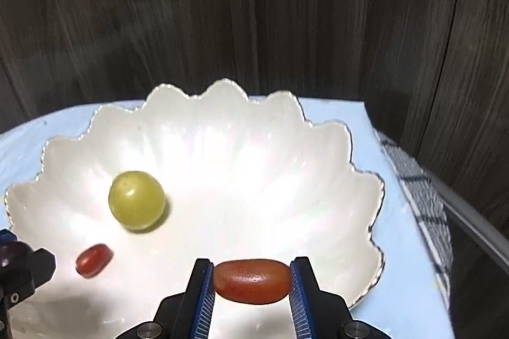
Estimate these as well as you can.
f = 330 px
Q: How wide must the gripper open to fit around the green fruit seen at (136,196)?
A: ~4.8 centimeters
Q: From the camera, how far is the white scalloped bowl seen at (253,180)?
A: ~29.4 centimeters
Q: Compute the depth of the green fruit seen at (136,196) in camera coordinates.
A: ~24.6 centimeters
